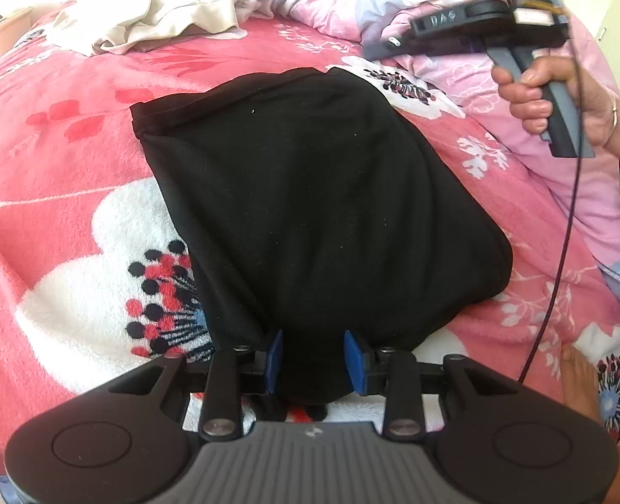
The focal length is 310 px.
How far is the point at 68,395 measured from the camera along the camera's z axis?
105 mm

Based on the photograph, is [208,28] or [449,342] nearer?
[449,342]

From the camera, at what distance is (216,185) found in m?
0.175

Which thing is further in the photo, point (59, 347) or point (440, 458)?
point (59, 347)

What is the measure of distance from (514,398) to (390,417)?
3.3cm

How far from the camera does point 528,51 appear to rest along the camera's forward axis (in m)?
0.157

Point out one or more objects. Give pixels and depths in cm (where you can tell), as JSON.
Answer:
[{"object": "thin dark cable", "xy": [566, 244]}, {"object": "folded black garment", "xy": [310, 194], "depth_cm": 18.3}, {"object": "light pink floral quilt", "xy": [334, 8], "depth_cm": 46.0}, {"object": "crumpled beige garment", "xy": [167, 17], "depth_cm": 37.3}]

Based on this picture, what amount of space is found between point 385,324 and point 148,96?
311mm

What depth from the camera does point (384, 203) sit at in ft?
0.636

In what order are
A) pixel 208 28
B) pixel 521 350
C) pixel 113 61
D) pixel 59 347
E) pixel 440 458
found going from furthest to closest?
pixel 208 28
pixel 113 61
pixel 521 350
pixel 59 347
pixel 440 458

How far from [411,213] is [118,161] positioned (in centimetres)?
21.9

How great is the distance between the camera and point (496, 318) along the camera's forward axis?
0.631ft

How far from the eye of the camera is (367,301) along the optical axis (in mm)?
160

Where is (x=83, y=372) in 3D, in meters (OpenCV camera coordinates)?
(-0.108, 0.056, 0.112)

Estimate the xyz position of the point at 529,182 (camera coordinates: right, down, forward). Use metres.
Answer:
(0.278, -0.091, 0.319)

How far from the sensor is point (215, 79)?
0.306m

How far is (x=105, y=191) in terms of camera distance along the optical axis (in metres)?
0.182

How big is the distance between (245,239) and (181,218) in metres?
0.039
